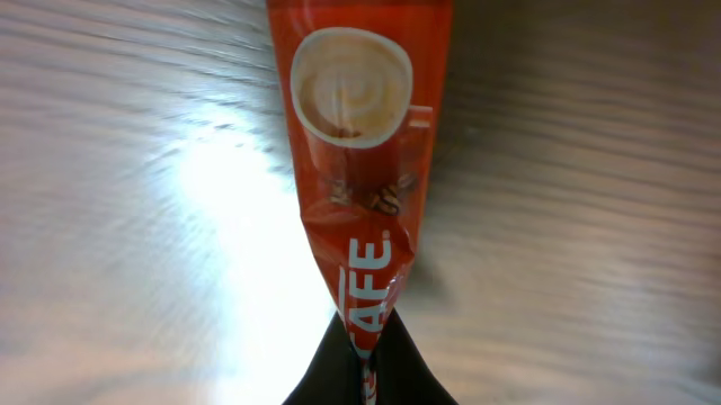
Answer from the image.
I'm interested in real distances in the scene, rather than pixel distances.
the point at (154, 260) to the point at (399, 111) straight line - 8 centimetres.
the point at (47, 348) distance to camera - 12 centimetres.
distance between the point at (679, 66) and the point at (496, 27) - 5 centimetres.
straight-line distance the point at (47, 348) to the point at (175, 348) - 4 centimetres.
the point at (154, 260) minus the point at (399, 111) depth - 4 centimetres.
